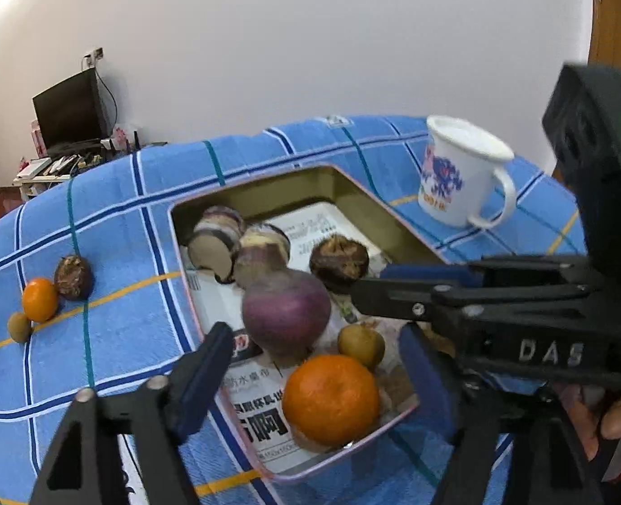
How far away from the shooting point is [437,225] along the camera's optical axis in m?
0.272

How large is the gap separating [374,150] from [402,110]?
92.4cm

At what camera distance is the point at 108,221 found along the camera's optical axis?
0.666 feet

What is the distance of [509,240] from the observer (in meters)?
0.258

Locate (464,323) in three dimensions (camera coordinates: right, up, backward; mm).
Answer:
(45, -21, -70)

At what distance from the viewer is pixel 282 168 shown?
26.4cm

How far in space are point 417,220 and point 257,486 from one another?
0.273 m

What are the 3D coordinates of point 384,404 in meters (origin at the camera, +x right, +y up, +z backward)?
(0.043, -0.089, -0.140)

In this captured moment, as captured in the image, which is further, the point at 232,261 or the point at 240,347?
the point at 232,261

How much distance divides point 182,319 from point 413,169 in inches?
12.07

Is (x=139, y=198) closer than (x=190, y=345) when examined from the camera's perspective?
No

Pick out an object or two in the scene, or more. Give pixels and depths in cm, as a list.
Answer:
- wrinkled dark fruit (339,258): 18.8 cm
- metal tray (323,179): 25.6 cm
- orange (330,400): 11.0 cm
- purple turnip (285,312): 13.7 cm
- white mug (458,176): 23.2 cm

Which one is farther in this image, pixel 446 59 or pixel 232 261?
pixel 446 59

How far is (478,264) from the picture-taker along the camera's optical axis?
0.133 m

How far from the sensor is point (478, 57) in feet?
2.444

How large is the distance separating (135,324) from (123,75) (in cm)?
158.8

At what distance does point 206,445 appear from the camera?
0.118 m

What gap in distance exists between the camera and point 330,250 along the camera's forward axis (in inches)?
7.59
